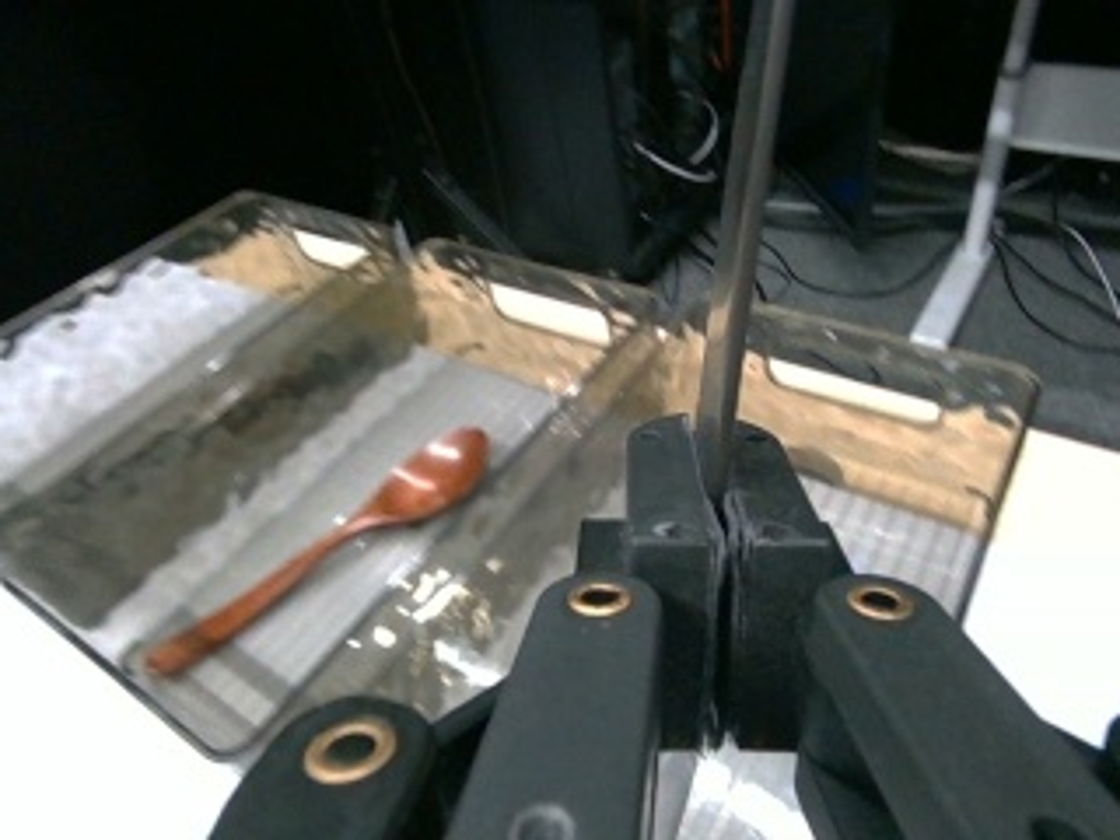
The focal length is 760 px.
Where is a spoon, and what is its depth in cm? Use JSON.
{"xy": [435, 477], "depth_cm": 37.7}
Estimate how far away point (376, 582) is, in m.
0.359
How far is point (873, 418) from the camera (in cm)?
36.0
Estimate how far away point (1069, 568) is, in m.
0.318
